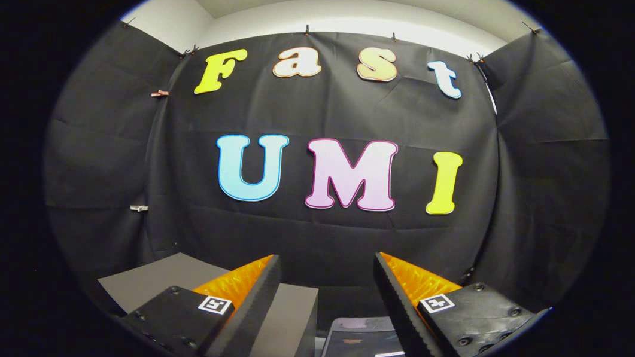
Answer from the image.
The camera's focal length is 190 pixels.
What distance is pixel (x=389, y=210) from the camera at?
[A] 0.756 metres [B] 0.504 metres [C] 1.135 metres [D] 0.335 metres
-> A
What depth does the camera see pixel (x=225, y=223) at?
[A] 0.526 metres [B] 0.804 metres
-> B
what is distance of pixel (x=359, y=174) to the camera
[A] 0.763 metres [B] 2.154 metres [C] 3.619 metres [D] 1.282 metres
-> A
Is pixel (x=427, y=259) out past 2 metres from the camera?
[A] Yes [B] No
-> B
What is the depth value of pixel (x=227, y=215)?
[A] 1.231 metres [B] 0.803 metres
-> B
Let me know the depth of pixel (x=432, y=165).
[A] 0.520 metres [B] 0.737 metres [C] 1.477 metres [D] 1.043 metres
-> B
